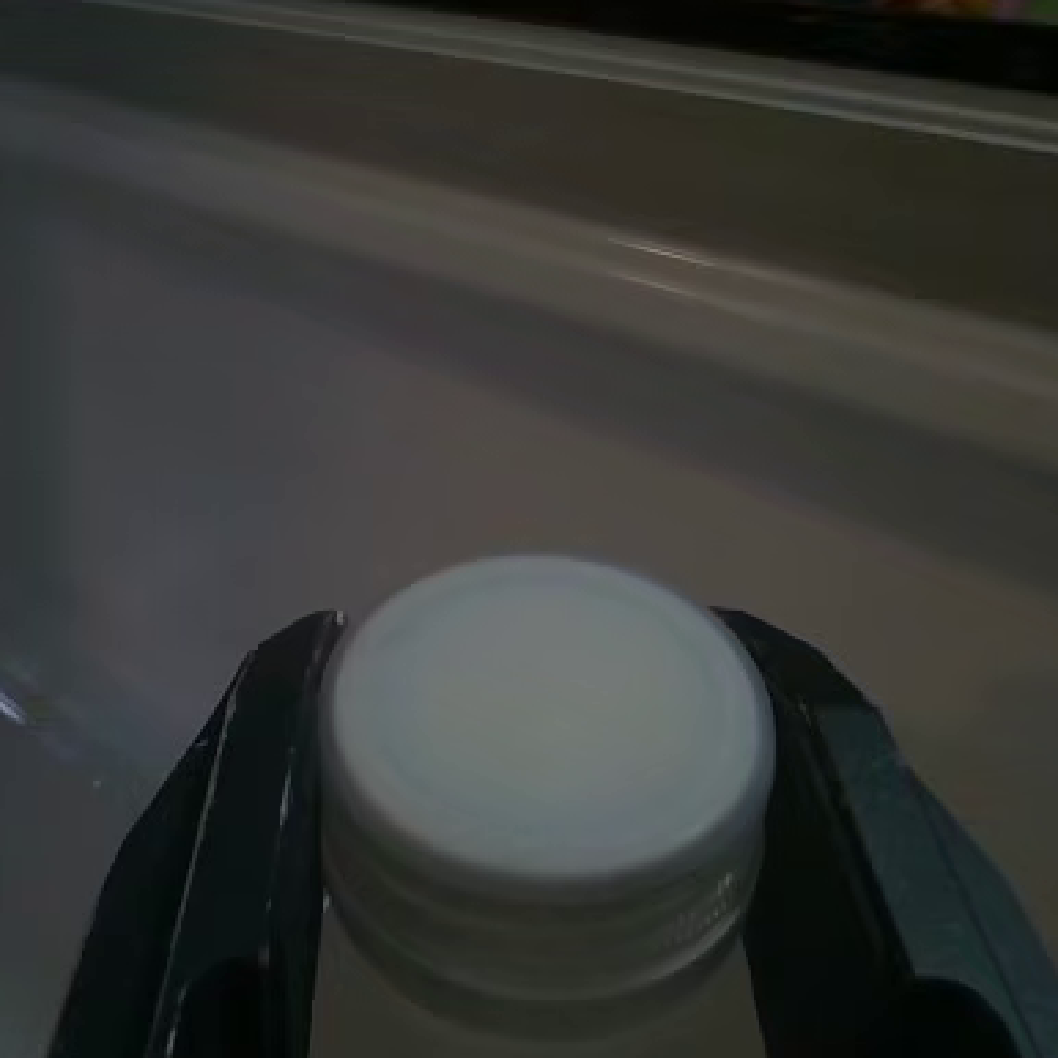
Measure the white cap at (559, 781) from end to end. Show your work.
Real size ≈ 3.2 cm
Edge pixels: (324, 781), (771, 781)
Apparent size = 771 - 324 = 447 px
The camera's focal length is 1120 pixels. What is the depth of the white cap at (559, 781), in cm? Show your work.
Distance = focal length × real size / apparent size = 1120 × 3.2 / 447 = 8.0 cm
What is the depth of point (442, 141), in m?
0.182
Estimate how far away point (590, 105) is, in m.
0.160
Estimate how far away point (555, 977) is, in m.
0.076
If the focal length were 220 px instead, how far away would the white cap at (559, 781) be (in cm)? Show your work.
Distance = focal length × real size / apparent size = 220 × 3.2 / 447 = 1.6 cm
